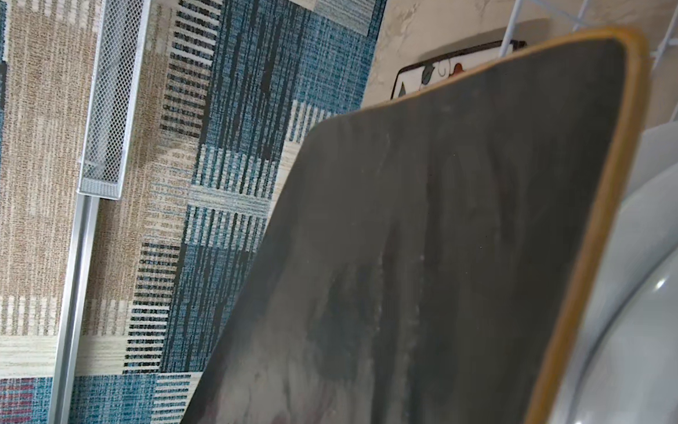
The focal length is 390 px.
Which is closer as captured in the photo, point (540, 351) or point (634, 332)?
point (540, 351)

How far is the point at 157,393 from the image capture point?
77.3 centimetres

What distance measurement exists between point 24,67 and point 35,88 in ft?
0.09

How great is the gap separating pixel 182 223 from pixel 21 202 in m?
0.22

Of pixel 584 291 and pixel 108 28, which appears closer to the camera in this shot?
pixel 584 291

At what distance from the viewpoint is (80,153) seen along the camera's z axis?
623mm

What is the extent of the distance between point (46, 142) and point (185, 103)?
0.20m

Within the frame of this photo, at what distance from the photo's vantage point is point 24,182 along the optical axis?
0.60 m

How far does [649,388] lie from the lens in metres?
0.11

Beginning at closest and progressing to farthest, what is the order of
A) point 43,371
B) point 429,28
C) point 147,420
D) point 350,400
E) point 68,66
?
point 350,400, point 429,28, point 68,66, point 43,371, point 147,420

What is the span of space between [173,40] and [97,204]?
0.26 m

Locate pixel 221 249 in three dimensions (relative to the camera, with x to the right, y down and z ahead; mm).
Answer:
(-219, 68, 750)

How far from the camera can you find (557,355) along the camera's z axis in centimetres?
6.3

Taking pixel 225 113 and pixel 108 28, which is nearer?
pixel 108 28

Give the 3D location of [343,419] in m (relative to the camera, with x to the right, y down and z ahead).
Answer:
(0.001, 0.056, 0.111)

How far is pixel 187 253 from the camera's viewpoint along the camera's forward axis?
727 mm

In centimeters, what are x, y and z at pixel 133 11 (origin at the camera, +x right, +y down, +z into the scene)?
(-27.9, -25.4, 56.4)

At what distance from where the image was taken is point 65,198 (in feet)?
2.07

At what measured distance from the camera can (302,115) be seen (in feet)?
2.44

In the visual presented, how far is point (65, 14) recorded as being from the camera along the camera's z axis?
579 millimetres

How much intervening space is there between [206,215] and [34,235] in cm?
25.1

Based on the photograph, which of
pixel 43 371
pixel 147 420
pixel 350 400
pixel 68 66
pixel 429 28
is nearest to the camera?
pixel 350 400

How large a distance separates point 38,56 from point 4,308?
0.36 metres
